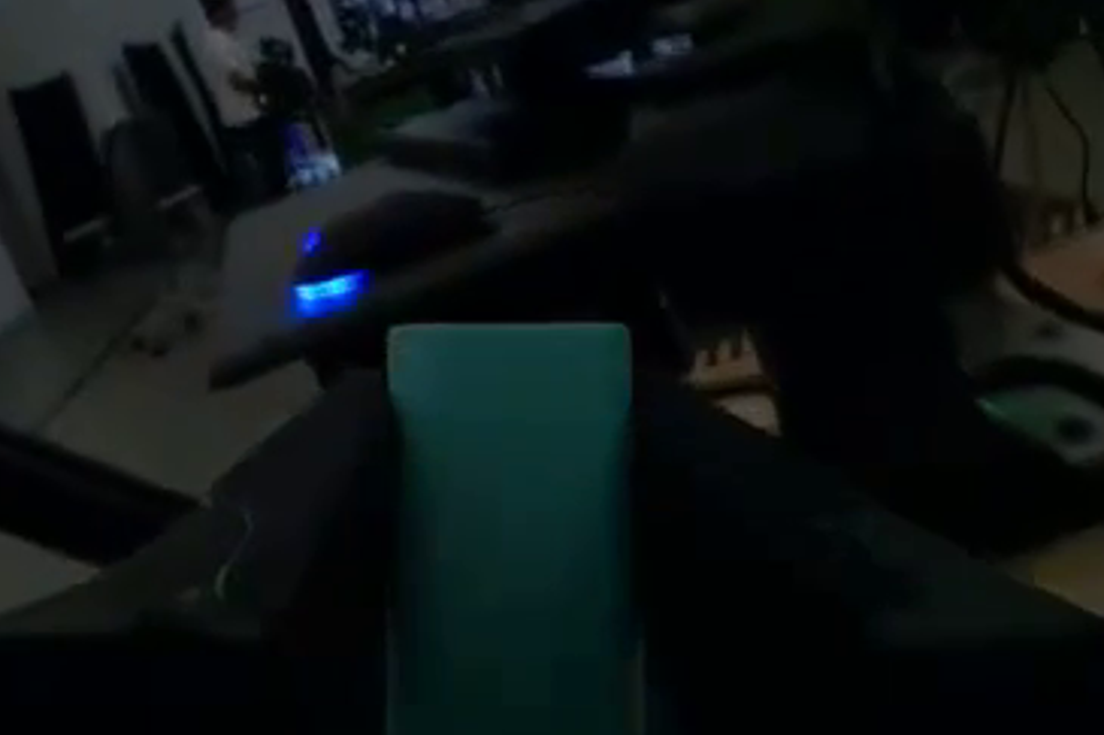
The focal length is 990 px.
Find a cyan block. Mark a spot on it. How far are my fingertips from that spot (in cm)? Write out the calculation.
Where the fingertips would meet: at (509, 404), depth ~ 10.9 cm
Cyan block: at (509, 552), depth ~ 9.2 cm
Ahead = object depth - fingertip depth = 9.2 - 10.9 = -1.7 cm
Right of the fingertips ~ -0.2 cm
Down from the fingertips ~ 1.1 cm
Total distance = sqrt(ahead**2 + right**2 + down**2) = sqrt((-1.7)**2 + (-0.2)**2 + 1.1**2) = 2.0 cm
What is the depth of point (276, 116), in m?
4.64
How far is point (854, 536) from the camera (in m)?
0.07
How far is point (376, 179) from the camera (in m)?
0.93
